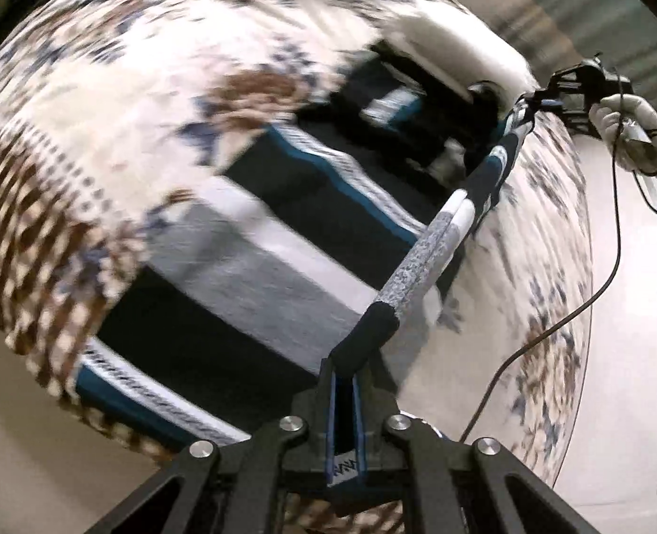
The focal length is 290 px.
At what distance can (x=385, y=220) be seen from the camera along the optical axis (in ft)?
1.02

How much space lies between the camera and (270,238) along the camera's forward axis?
0.25 m

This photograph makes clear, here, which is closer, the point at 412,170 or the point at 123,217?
the point at 123,217

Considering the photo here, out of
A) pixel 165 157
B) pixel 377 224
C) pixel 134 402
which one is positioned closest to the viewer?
pixel 134 402

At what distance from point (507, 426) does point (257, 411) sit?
1.313ft

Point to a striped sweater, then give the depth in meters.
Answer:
(263, 258), 0.244 meters

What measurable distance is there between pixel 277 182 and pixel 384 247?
0.421 ft

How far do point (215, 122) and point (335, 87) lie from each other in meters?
0.19

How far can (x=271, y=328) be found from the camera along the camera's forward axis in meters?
0.23

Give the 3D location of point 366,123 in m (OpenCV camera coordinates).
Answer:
(0.046, -0.184, 0.334)

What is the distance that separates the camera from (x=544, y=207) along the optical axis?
539 millimetres

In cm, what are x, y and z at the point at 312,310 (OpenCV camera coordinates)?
(-1.4, 3.8, 25.1)

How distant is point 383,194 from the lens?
320 millimetres

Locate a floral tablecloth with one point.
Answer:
(102, 125)

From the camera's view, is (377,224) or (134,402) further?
(377,224)

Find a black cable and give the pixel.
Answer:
[612, 275]

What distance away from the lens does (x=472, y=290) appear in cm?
37.4

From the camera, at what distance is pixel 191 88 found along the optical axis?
27.3 centimetres

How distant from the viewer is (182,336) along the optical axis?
0.660ft

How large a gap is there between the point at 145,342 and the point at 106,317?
43 mm
